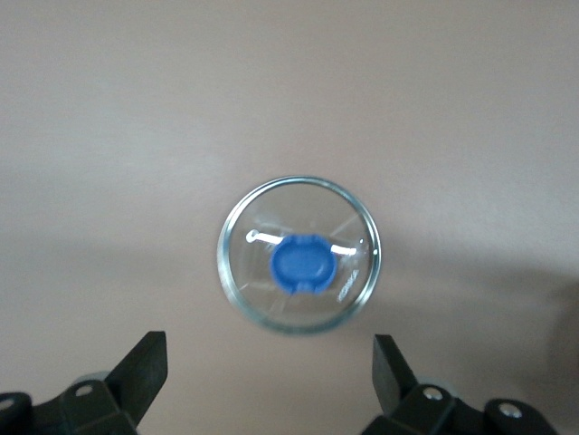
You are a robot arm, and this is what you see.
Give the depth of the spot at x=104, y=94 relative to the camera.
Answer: 36.7 cm
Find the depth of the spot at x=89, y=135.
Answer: 36.9 cm
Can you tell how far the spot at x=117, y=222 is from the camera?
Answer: 37.3 cm
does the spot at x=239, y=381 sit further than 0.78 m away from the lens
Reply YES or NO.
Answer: NO
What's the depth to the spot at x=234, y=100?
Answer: 37.2 cm
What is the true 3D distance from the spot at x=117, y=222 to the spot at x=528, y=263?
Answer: 45.4 cm
